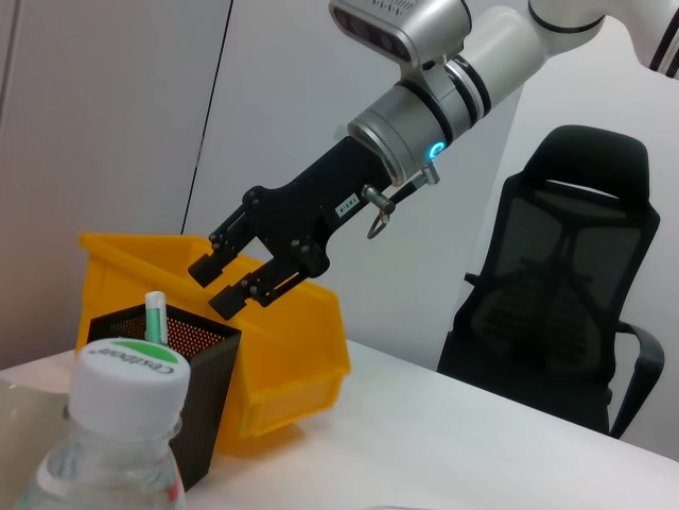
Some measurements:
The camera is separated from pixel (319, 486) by 0.487 metres.
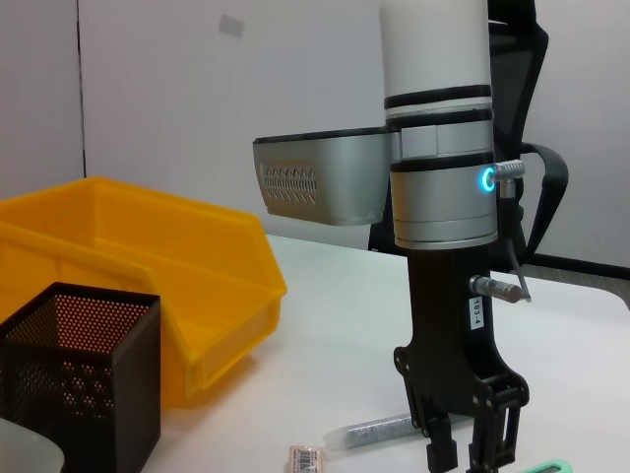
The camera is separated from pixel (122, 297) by 0.382 metres.
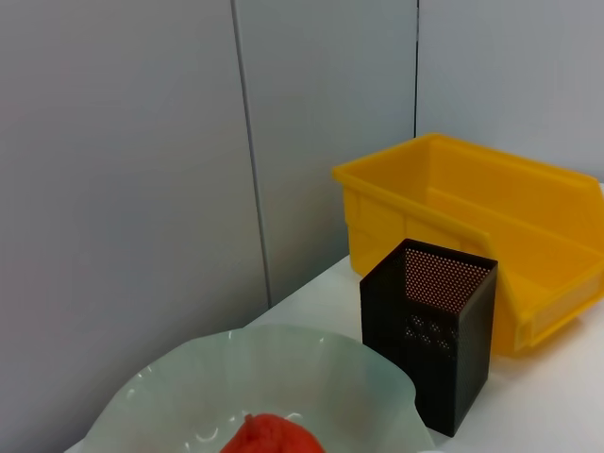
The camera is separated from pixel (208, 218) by 0.510 metres.
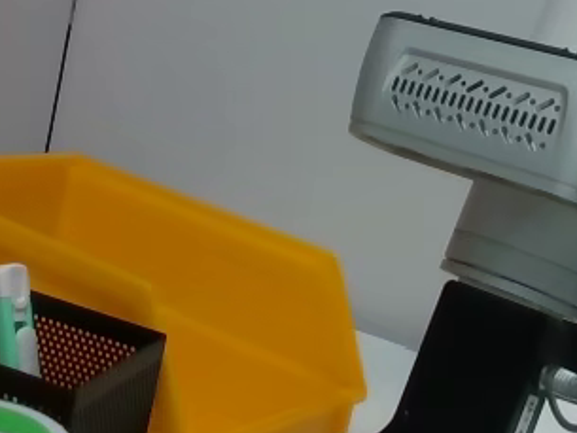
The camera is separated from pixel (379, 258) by 0.855 metres.
